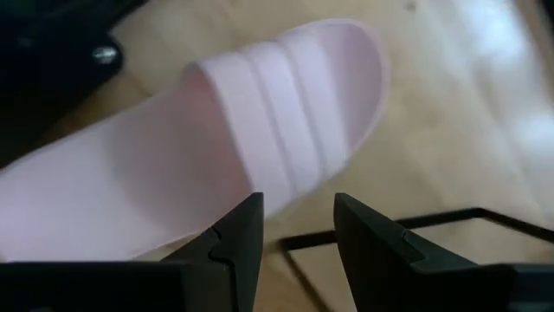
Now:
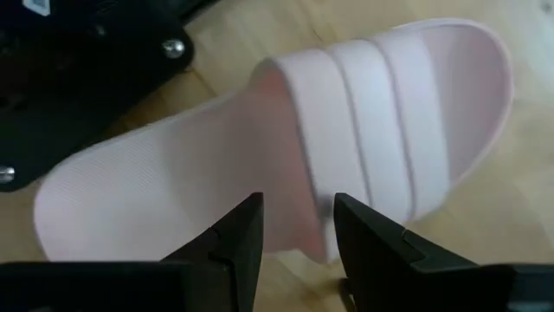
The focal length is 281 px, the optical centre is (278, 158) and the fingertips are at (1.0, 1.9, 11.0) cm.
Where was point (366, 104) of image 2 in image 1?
[278, 95]
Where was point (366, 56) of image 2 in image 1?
[274, 56]
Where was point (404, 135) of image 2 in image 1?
[311, 121]
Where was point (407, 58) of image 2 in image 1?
[306, 54]
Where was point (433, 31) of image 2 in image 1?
[326, 30]
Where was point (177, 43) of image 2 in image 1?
[106, 50]
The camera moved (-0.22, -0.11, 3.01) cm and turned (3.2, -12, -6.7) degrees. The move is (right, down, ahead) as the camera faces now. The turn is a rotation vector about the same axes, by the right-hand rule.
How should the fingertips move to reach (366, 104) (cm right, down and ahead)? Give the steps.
Match in image 1: (278, 95)
Lens distortion: small
Without the rotation = (278, 95) rotated by (-3.2, 12, 6.7) degrees = (344, 114)
Disparity in x = 344 - 366 = -22 px
Pixels from centre = 344 - 278 = 66 px
Depth = (focal length · move right - pixels from centre · move ahead) / disparity = (281 · (-0.22) - 66 · 3.01) / (-22) = (-61.82 - 198.66) / (-22) = -260.48 / (-22) = 11.8 cm
Right of the camera = (x - centre x) · depth / focal length = (366 - 278) · 11.8 / 281 = 3.7 cm
Down from the camera = (y - centre y) · depth / focal length = (104 - 158) · 11.8 / 281 = -2.3 cm
Offset = (right, down, depth) - fingertips = (3.7, -2.3, 11.8) - (1.0, 1.9, 11.0) = (2.7, -4.2, 0.8) cm
Is that point where the fingertips would close? no
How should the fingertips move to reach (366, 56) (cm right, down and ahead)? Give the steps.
Match in image 1: (274, 56)
Lens distortion: small
Without the rotation = (274, 56) rotated by (-3.2, 12, 6.7) degrees = (344, 75)
Disparity in x = 344 - 366 = -22 px
Pixels from centre = 344 - 278 = 66 px
Depth = (focal length · move right - pixels from centre · move ahead) / disparity = (281 · (-0.22) - 66 · 3.01) / (-22) = (-61.82 - 198.66) / (-22) = -260.48 / (-22) = 11.8 cm
Right of the camera = (x - centre x) · depth / focal length = (366 - 278) · 11.8 / 281 = 3.7 cm
Down from the camera = (y - centre y) · depth / focal length = (56 - 158) · 11.8 / 281 = -4.3 cm
Offset = (right, down, depth) - fingertips = (3.7, -4.3, 11.8) - (1.0, 1.9, 11.0) = (2.7, -6.2, 0.8) cm
Is that point where the fingertips would close? no
